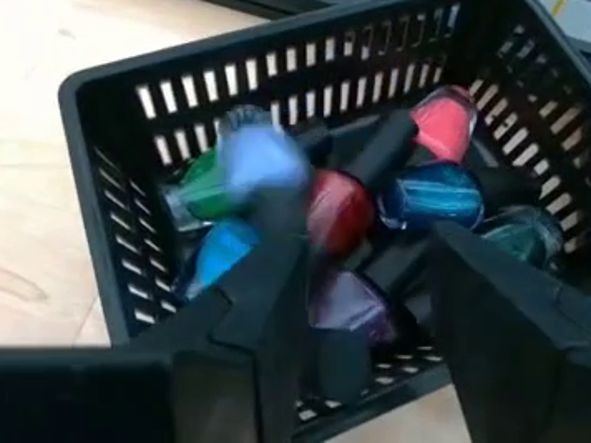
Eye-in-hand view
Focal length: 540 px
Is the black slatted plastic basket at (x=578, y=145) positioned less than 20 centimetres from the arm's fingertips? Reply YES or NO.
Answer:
YES
